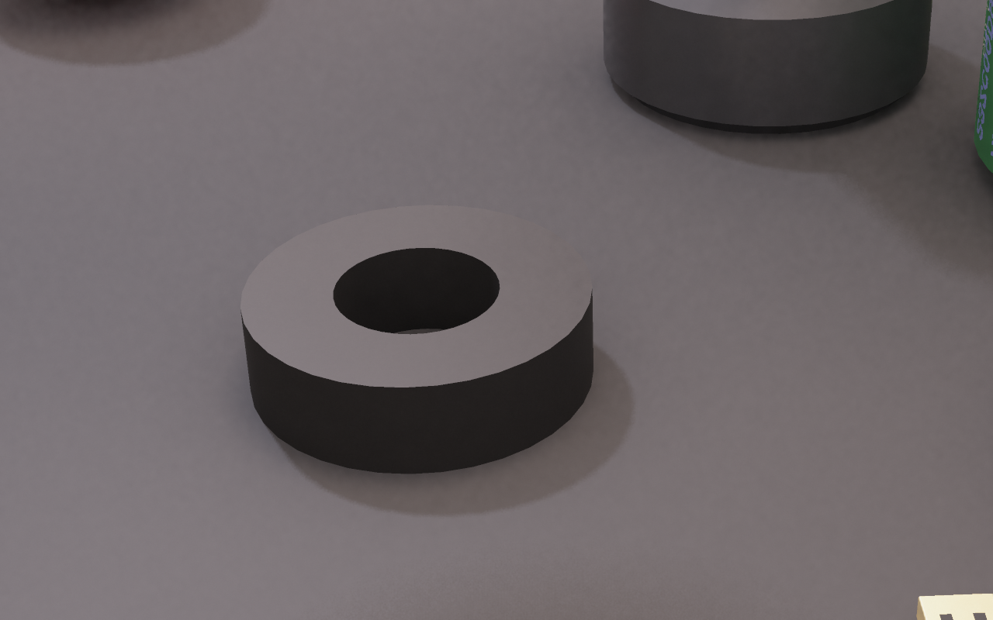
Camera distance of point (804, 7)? 17.9 inches
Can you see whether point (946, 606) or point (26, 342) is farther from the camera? Point (26, 342)
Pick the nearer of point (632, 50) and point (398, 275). Point (398, 275)
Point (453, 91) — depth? 19.7 inches
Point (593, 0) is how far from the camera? 21.5 inches
